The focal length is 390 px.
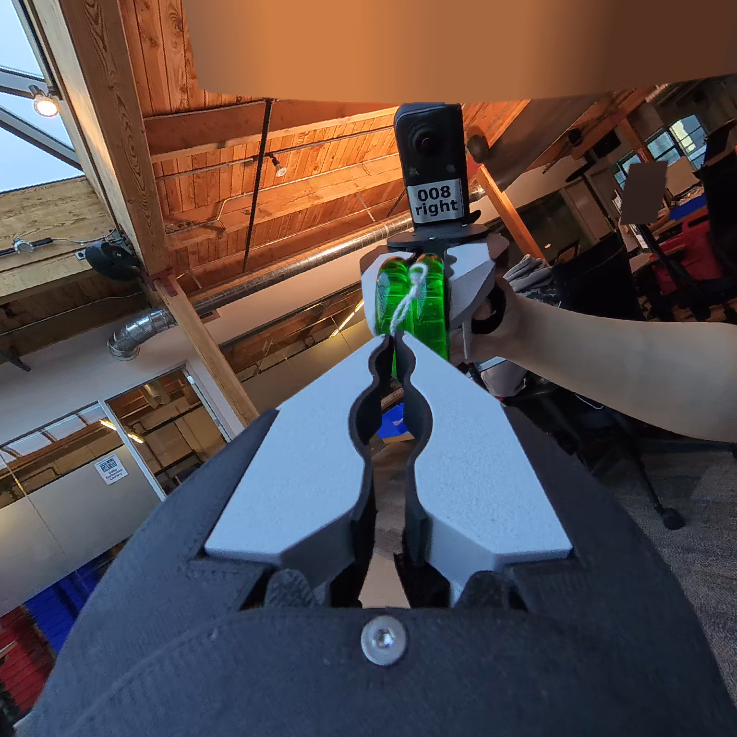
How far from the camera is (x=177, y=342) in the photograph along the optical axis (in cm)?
501.2

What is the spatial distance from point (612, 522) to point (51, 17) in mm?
2770

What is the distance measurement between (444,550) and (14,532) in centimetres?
558.8

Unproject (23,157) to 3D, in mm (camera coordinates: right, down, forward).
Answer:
(-3003, -1858, 3663)

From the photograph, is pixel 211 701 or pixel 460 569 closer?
pixel 211 701

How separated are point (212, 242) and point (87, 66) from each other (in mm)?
3134

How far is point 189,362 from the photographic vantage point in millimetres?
5040

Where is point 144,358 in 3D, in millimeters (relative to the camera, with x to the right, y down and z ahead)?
(-2636, -118, 4848)

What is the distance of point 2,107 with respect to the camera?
3.44 meters

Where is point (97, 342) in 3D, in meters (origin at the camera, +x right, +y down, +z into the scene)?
(-3.087, -0.308, 4.726)

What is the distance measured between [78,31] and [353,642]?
253.7cm

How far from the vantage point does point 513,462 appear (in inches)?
3.09

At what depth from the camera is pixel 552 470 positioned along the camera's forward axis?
7.6cm

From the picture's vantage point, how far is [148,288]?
14.189ft

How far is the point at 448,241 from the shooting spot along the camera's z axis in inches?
9.99

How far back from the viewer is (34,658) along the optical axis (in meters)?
4.26

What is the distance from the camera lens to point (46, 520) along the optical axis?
4227 mm

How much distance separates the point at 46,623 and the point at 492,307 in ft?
19.70

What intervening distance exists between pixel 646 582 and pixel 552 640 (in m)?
0.02

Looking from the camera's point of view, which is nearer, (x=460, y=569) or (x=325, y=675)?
(x=325, y=675)
